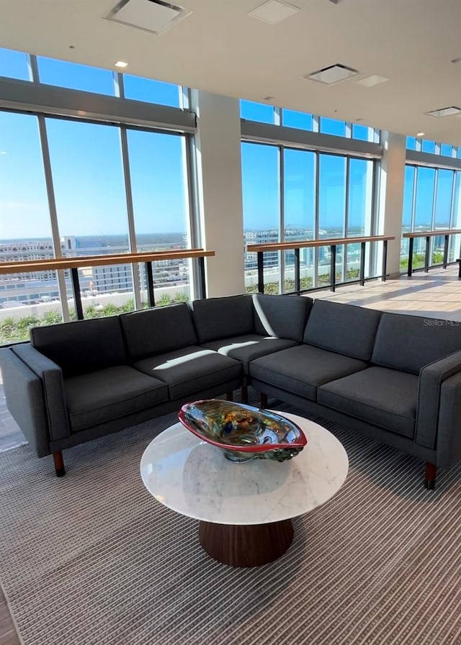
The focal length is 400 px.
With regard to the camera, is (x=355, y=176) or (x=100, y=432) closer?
(x=100, y=432)

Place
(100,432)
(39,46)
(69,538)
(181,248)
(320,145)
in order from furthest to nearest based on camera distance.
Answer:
(320,145)
(181,248)
(39,46)
(100,432)
(69,538)

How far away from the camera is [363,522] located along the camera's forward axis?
1.88 metres

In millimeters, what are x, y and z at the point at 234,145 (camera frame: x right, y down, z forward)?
(58, -2588, 5836)

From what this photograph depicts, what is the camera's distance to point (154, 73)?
4.31 m

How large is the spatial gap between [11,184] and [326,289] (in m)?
5.05

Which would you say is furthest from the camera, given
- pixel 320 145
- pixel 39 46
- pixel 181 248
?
pixel 320 145

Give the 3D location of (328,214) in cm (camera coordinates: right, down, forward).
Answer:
(193, -213, 789)

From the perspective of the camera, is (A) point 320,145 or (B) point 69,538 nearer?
(B) point 69,538

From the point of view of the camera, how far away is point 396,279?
28.4 ft

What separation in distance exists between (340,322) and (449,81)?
3.91 meters

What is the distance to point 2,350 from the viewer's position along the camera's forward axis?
262cm

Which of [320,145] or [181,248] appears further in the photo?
[320,145]

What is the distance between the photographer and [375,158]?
849cm

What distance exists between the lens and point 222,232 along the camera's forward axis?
19.4 ft

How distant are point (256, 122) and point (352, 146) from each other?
8.65 ft

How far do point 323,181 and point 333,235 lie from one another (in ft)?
3.60

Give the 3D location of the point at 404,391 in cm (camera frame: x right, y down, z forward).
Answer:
(99, 40, 227)

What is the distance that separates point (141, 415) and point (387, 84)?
4.98m

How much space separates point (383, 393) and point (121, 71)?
4155 mm

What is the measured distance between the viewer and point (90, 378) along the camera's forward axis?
271 cm

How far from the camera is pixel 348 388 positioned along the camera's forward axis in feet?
7.82

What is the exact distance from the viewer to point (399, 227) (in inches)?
357
